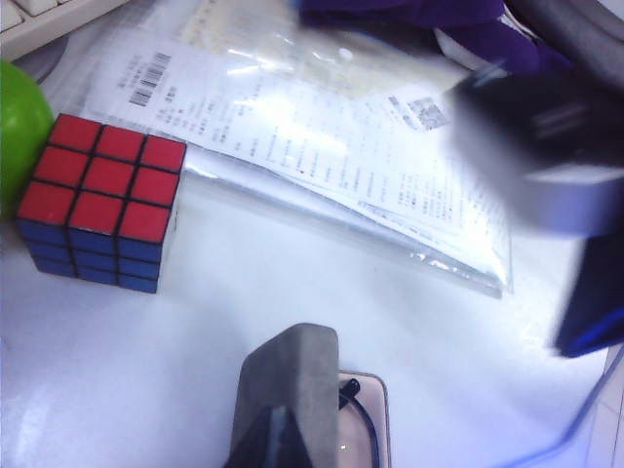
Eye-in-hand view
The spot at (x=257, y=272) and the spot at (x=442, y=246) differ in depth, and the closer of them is the spot at (x=257, y=272).
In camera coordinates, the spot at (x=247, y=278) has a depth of 26 centimeters.
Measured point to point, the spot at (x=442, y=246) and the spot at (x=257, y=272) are 13 centimeters apart.
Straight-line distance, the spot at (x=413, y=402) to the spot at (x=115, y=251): 18 centimeters.
